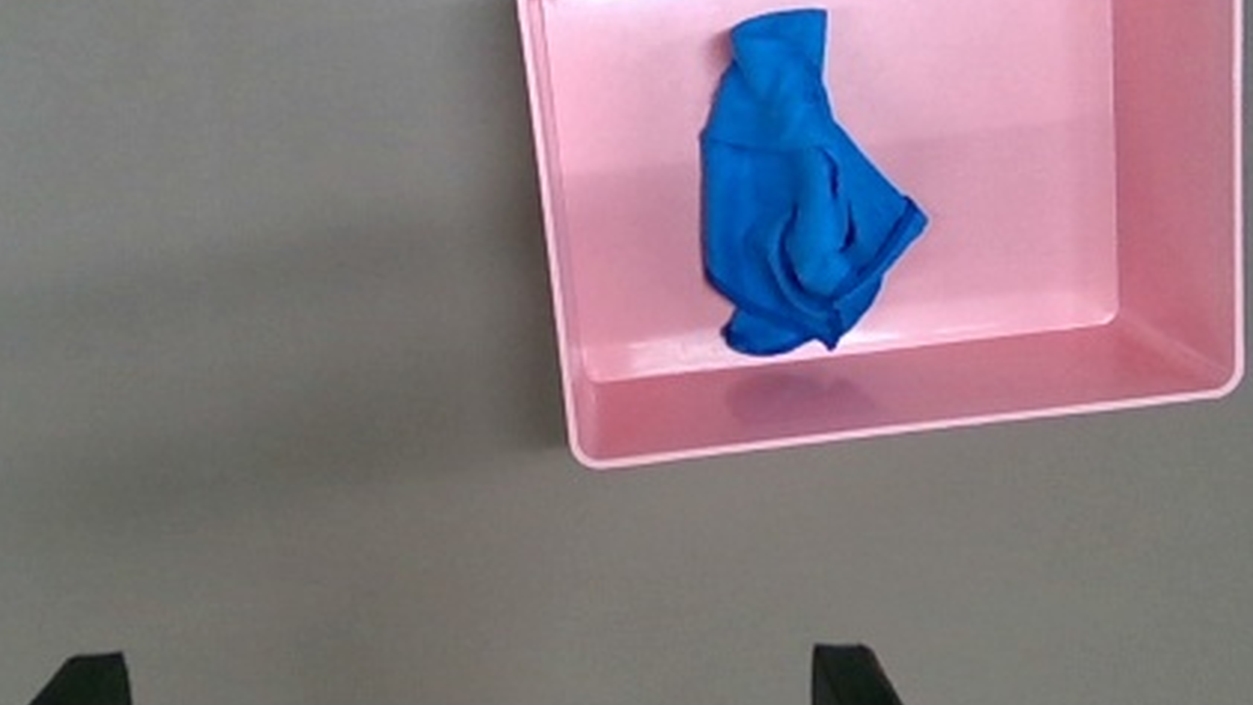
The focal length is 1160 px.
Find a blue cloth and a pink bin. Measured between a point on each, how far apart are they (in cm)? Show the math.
Blue cloth: at (802, 233), depth ≈ 58.4 cm
Pink bin: at (1034, 60), depth ≈ 61.1 cm
Offset across the image ≈ 16.0 cm
Depth offset = 61.1 − 58.4 = 2.7 cm
Total distance = √(offset across the image² + depth offset²) = √(16.0² + 2.7²) = 16.2 cm
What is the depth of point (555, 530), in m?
0.661
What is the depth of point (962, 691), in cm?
68.3
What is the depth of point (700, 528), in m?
0.661
